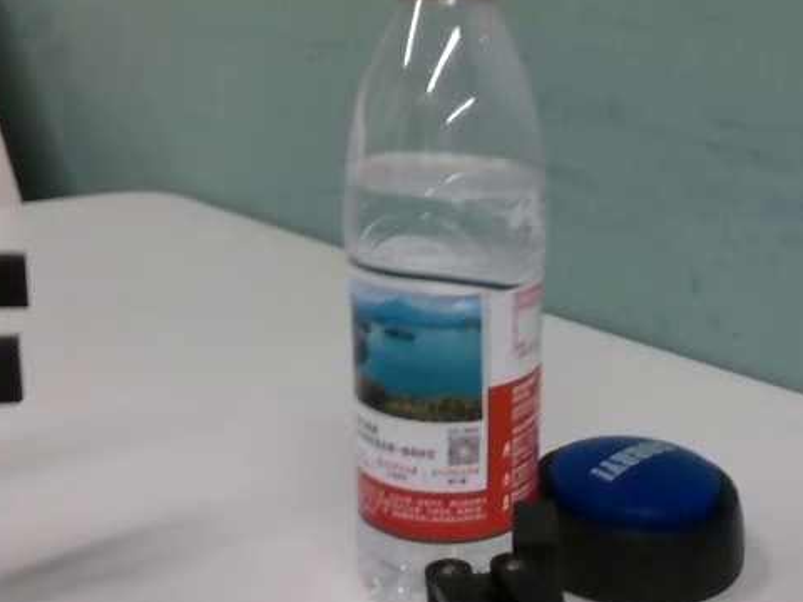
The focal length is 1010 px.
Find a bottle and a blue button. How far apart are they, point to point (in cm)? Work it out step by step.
Bottle: at (445, 163), depth ≈ 29.4 cm
Blue button: at (628, 484), depth ≈ 37.2 cm
Difference in the image plane ≈ 11.9 cm
Depth difference = 37.2 − 29.4 = 7.8 cm
Total distance = √(difference in the image plane² + depth difference²) = √(11.9² + 7.8²) = 14.2 cm
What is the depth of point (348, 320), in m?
0.656
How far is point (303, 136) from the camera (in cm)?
84.2
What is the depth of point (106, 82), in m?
1.067
